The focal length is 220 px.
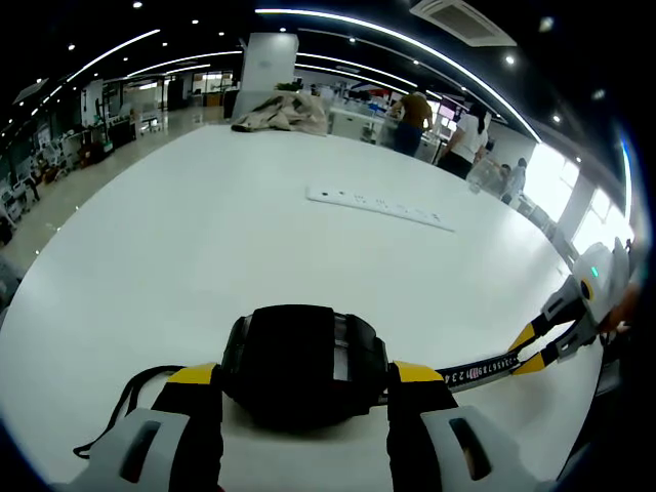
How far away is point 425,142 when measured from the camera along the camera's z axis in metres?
2.682

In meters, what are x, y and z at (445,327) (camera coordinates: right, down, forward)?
(0.141, 0.073, 0.197)

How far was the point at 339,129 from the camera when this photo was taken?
8.859 feet

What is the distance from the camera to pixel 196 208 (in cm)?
26.5

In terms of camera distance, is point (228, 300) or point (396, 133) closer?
point (228, 300)

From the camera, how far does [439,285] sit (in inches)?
9.58

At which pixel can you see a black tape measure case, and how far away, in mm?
(304,361), 70 mm

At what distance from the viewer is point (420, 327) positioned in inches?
7.58

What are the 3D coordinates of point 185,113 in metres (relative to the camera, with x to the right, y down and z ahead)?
(-3.390, -3.824, 3.946)

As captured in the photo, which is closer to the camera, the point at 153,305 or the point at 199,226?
the point at 153,305

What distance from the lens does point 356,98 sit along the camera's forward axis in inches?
173.41

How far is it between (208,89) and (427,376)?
6.913 m

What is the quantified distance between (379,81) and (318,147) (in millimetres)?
5874

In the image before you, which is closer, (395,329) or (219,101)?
(395,329)

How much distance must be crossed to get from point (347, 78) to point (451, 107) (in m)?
3.297

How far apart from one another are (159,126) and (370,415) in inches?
229.07

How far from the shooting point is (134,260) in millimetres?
180

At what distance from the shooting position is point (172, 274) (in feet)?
0.598
